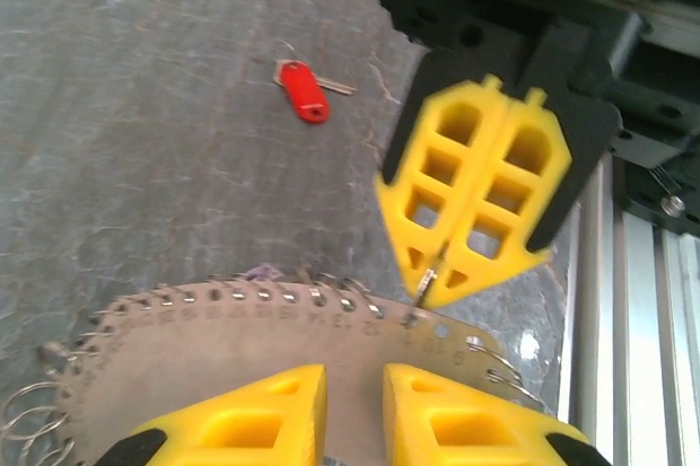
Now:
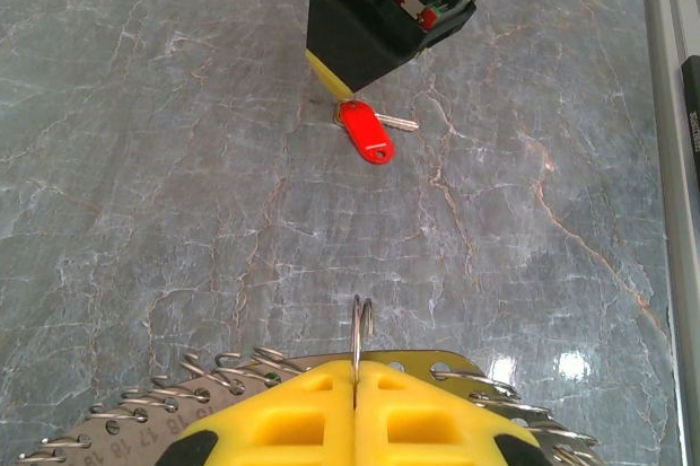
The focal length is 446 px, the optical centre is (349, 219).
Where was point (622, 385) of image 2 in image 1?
[518, 329]
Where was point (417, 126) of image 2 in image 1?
[354, 90]
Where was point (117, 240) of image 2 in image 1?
[50, 180]
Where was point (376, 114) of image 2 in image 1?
[315, 76]
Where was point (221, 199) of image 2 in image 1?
[156, 147]
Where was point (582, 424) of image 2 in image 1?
hidden
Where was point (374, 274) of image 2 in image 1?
[298, 223]
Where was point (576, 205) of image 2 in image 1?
hidden
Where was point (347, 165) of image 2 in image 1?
[282, 122]
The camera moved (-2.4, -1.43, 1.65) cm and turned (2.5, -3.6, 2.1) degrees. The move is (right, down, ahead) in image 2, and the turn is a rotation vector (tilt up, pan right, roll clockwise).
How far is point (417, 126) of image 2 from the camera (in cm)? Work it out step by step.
In image 1: (354, 90)
Lens distortion: small
Corrected for the turn = (354, 90) rotated by (-2.5, 3.6, -2.1) degrees = (378, 110)
Shift in x = 378 - 417 = -39 px
Pixels from centre = 378 - 349 = 29 px
Depth = (focal length · move right - pixels from centre · move ahead) / shift = (446 · (-2.4) - 29 · 1.65) / (-39) = (-1070.4 - 47.85) / (-39) = -1118.25 / (-39) = 28.7 cm
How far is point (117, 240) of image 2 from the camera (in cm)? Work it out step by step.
In image 1: (50, 180)
Lens distortion: small
Corrected for the turn = (50, 180) rotated by (-2.5, 3.6, -2.1) degrees = (89, 211)
Shift in y = 211 - 240 = -29 px
Pixels from centre = 211 - 219 = -8 px
Depth = (focal length · move down - pixels from centre · move ahead) / shift = (446 · (-1.43) - (-8) · 1.65) / (-29) = (-637.78 - (-13.2)) / (-29) = -624.58 / (-29) = 21.5 cm
